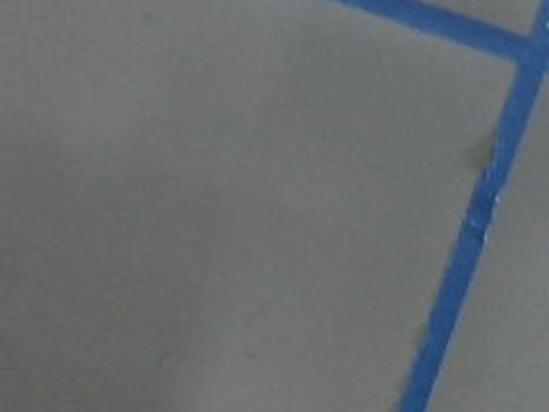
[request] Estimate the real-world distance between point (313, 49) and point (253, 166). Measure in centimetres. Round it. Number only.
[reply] 5
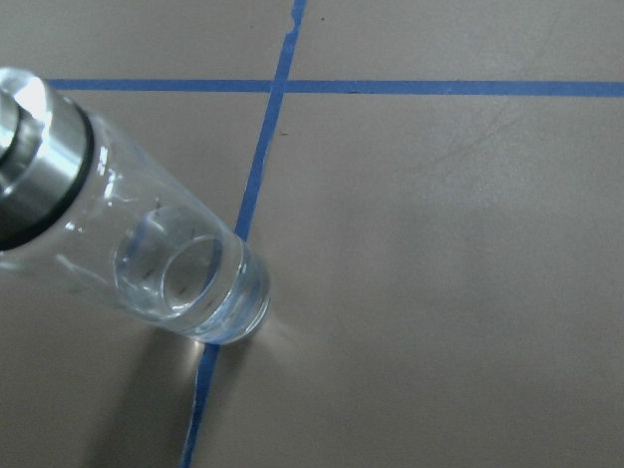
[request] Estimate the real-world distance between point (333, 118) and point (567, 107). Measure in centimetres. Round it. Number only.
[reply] 14
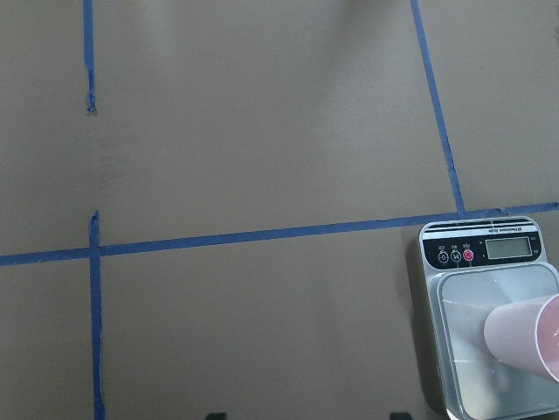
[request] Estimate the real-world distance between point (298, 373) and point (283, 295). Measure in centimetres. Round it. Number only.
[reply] 8
